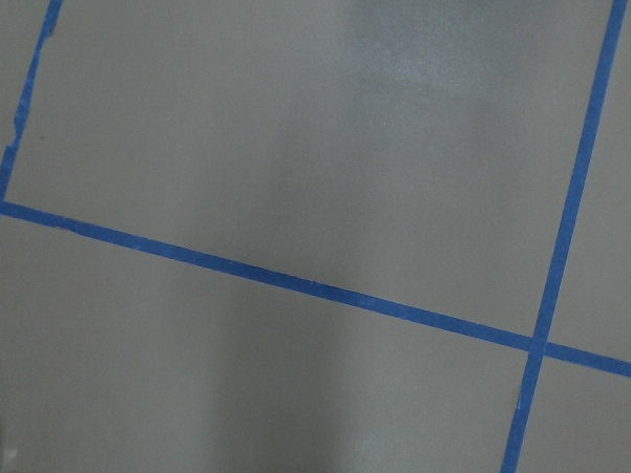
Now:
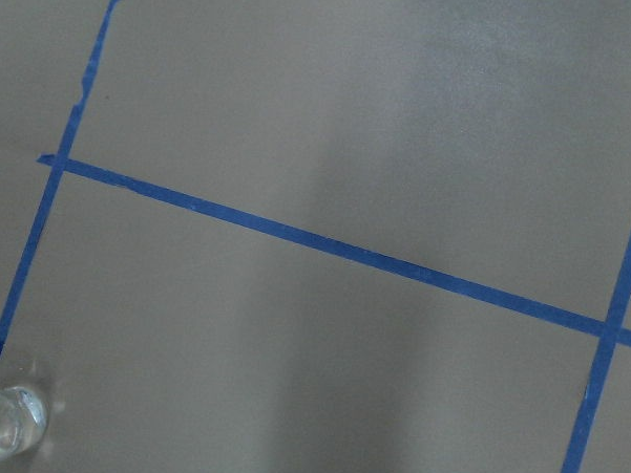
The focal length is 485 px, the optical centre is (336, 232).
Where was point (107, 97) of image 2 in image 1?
[42, 137]
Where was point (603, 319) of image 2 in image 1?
[530, 334]
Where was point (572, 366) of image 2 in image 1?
[505, 380]
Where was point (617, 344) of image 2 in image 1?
[545, 357]
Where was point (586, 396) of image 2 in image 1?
[518, 406]
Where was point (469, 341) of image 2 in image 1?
[412, 362]
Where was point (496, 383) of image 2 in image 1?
[437, 400]
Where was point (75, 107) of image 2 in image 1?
[7, 148]
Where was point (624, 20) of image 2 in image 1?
[541, 56]
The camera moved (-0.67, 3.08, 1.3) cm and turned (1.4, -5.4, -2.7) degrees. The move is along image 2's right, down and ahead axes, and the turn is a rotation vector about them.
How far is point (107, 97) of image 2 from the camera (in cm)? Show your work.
Match in image 1: (42, 137)
Lens distortion: small
Corrected for the turn = (42, 137) rotated by (-1.4, 5.4, 2.7) degrees = (107, 142)
Disparity in y = 142 − 97 = 45 px
Pixels from centre = 142 − 232 = -90 px
Depth = (focal length × move down − pixels from centre × move ahead) ÷ disparity = (485 × 3.08 − (-90) × 1.3) ÷ 45 = (1493.8 − (-117)) ÷ 45 = 1610.8 ÷ 45 = 35.8 cm
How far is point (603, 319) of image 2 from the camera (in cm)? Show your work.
Match in image 1: (530, 334)
Lens distortion: small
Corrected for the turn = (530, 334) rotated by (-1.4, 5.4, 2.7) degrees = (581, 362)
Disparity in y = 362 − 319 = 43 px
Pixels from centre = 362 − 232 = 130 px
Depth = (focal length × move down − pixels from centre × move ahead) ÷ disparity = (485 × 3.08 − 130 × 1.3) ÷ 43 = (1493.8 − 169) ÷ 43 = 1324.8 ÷ 43 = 30.8 cm
